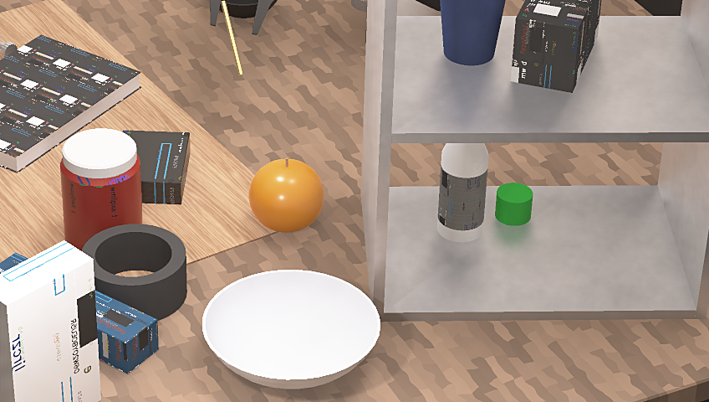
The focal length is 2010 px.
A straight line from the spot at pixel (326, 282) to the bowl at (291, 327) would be 0.2 ft long.
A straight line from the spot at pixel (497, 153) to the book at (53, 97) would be 1.7 ft long.
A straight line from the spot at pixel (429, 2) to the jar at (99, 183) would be 1.7 ft long.
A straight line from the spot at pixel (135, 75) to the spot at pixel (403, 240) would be 1.4 ft long.
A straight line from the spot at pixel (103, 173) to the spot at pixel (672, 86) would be 1.9 ft long.
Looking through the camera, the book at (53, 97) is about 7.5 ft away.
